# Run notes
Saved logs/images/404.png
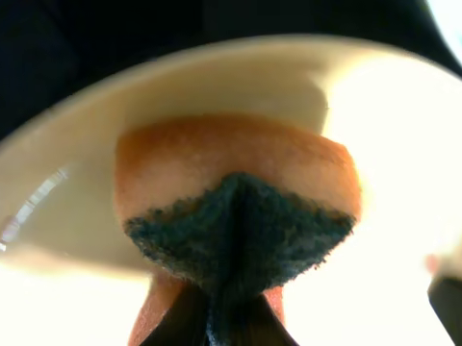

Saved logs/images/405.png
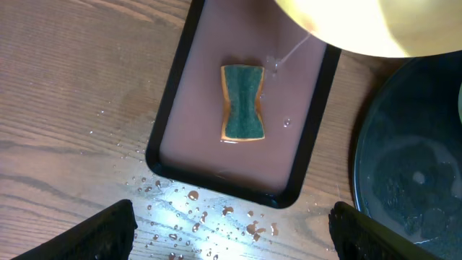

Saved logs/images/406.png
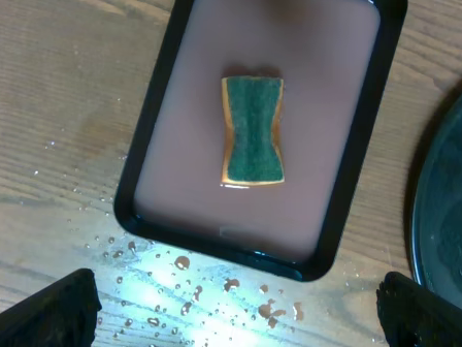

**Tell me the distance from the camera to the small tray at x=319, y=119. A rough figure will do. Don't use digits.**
three hundred twelve millimetres

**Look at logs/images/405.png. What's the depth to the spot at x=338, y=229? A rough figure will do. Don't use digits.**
eighty-nine millimetres

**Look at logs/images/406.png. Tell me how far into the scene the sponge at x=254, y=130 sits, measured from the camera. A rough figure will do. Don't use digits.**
two hundred eighty-three millimetres

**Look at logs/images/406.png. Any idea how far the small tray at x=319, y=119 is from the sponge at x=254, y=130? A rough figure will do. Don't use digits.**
seventy-one millimetres

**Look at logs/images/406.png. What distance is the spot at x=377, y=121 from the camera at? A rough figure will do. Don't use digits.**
three hundred nineteen millimetres

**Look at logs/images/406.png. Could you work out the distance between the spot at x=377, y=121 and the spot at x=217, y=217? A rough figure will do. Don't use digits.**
one hundred seventy-nine millimetres

